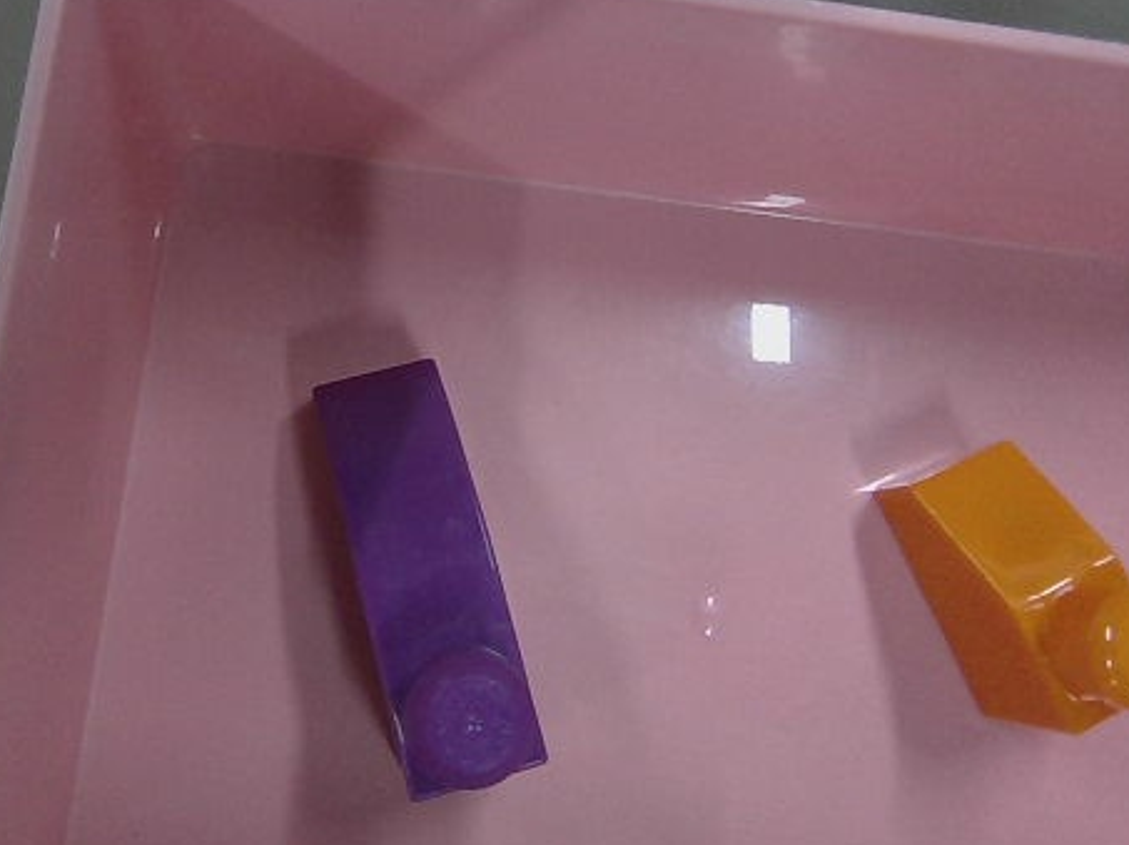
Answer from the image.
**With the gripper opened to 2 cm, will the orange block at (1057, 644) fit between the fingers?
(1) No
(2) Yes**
1

